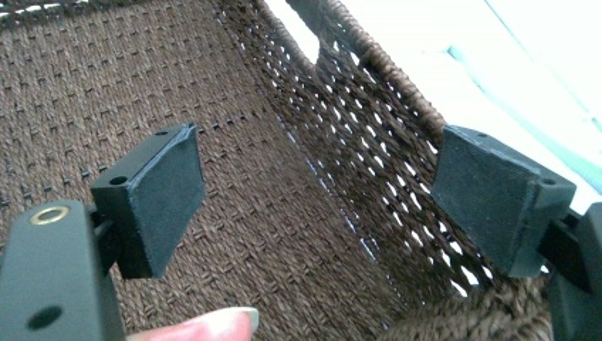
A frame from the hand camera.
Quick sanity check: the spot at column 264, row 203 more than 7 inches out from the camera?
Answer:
Yes.
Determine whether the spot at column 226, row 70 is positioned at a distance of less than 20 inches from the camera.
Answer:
Yes.
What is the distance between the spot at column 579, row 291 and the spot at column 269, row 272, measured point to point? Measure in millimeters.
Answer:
162
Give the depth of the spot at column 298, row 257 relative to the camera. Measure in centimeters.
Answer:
20.5
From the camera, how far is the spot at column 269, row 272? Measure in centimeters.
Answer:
19.9
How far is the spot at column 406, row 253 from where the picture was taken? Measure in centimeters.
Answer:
17.5
